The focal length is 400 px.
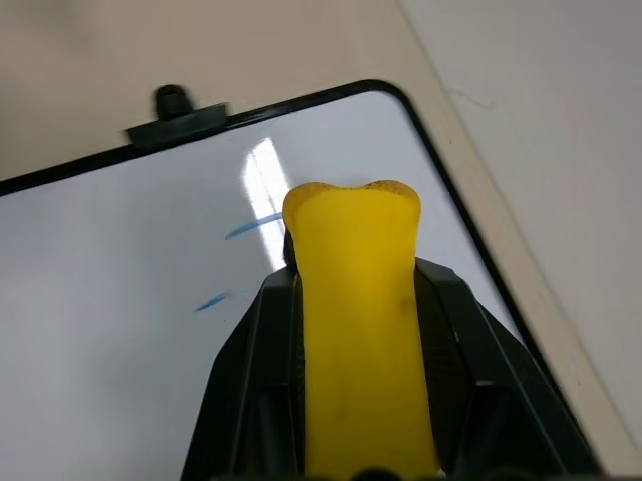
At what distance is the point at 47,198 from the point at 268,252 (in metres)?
0.066

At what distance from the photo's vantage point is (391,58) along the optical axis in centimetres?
14.5

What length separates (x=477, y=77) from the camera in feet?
0.490

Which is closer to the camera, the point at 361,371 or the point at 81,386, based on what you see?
the point at 361,371

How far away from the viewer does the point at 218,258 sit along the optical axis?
11.5 cm

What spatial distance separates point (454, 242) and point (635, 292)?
0.068 meters

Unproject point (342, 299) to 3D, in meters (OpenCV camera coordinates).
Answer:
(0.006, 0.012, 0.082)

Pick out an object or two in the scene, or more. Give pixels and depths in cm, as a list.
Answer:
- yellow eraser (356, 321): 8.1 cm

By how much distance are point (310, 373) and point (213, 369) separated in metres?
0.020

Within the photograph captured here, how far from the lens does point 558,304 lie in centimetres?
12.6

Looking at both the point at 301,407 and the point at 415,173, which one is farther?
the point at 415,173

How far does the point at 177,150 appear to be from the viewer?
12.2cm

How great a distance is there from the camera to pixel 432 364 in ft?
0.246

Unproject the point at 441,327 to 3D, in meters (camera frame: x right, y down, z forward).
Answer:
(0.023, 0.016, 0.072)

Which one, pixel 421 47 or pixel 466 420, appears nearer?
pixel 466 420

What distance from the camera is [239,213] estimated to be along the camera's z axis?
0.390ft

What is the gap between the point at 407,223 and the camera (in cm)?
9.3

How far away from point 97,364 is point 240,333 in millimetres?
56
